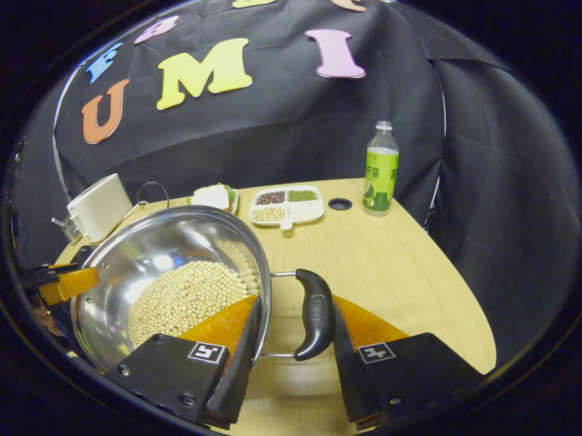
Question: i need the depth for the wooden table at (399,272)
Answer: 0.242 metres

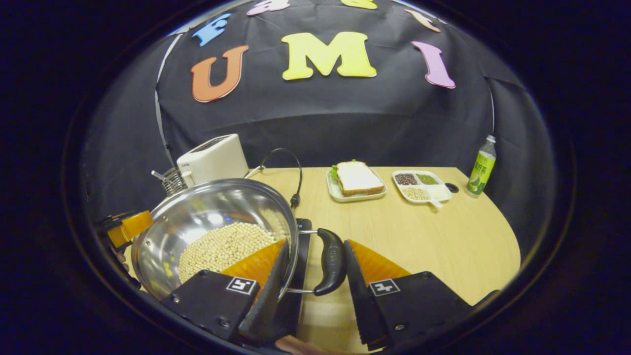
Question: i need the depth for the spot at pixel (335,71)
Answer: 0.457 metres

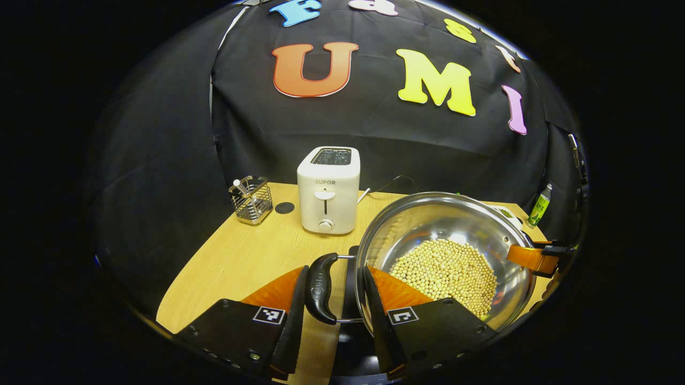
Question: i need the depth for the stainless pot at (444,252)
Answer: 0.201 metres

